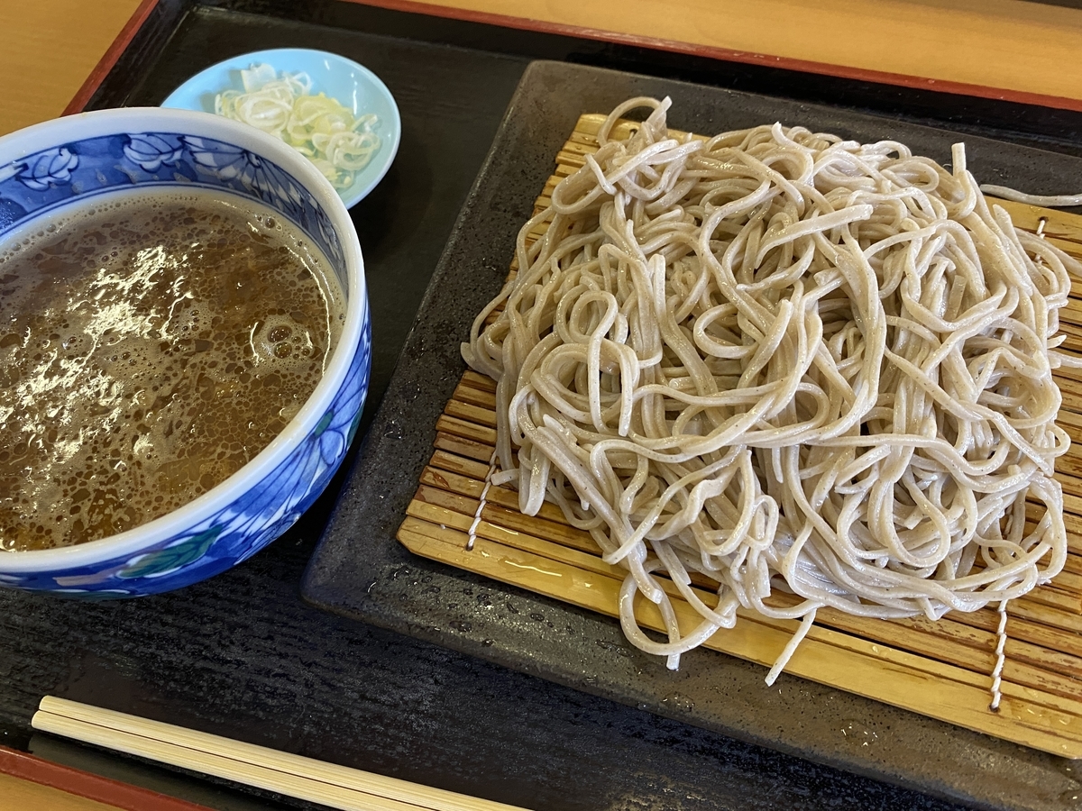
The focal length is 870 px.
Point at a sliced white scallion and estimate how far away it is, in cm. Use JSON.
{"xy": [303, 120], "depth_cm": 33.9}
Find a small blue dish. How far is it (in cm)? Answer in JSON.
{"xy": [324, 80], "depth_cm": 35.6}
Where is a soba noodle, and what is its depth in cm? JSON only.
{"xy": [783, 375], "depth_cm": 25.6}
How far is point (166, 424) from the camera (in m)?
0.221
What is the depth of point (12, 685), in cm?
25.3
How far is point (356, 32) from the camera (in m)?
0.381
